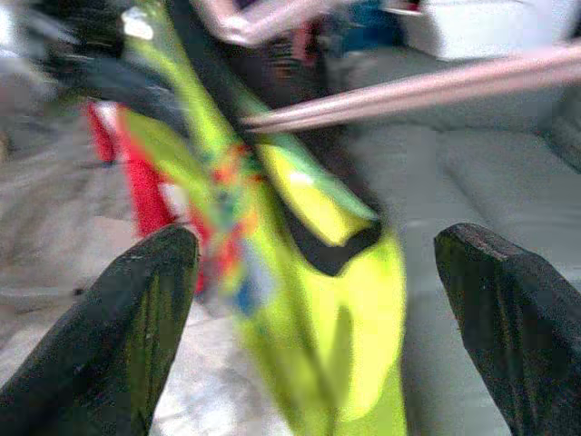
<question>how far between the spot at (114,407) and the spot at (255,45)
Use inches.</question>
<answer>5.2 inches</answer>
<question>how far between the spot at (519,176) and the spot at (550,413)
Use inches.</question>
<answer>35.4 inches</answer>
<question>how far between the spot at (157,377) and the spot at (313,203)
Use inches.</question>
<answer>5.3 inches</answer>
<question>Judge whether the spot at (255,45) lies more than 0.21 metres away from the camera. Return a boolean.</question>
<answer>False</answer>
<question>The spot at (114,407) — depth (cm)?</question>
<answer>6.0 centimetres</answer>
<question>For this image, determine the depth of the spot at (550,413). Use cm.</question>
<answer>6.1 centimetres</answer>
